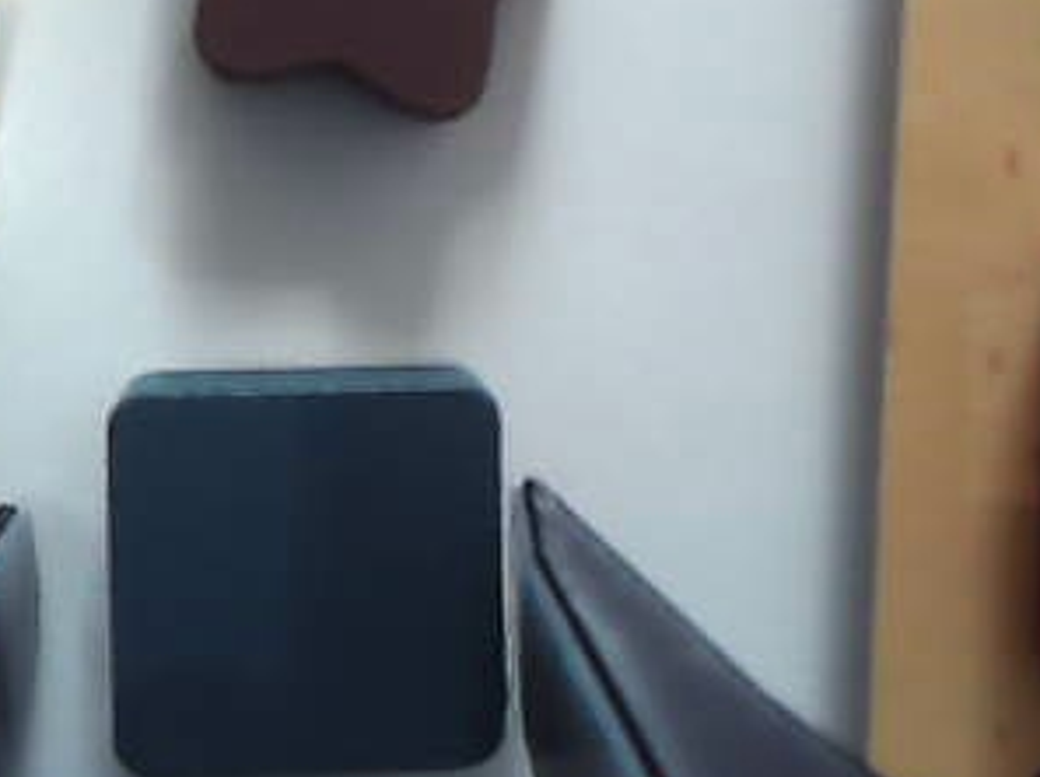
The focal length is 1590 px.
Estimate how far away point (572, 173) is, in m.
0.138
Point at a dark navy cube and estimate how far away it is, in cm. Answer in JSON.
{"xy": [309, 628], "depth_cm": 12.9}
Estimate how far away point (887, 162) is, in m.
0.136
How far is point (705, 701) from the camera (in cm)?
9.9
